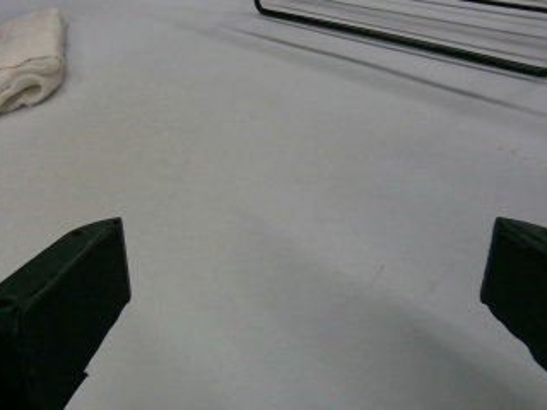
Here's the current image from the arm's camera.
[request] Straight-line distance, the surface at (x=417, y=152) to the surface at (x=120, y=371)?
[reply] Around 15.5 centimeters.
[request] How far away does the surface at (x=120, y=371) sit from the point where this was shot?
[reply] Around 13.8 centimeters.
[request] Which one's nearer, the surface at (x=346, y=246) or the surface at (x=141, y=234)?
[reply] The surface at (x=346, y=246).
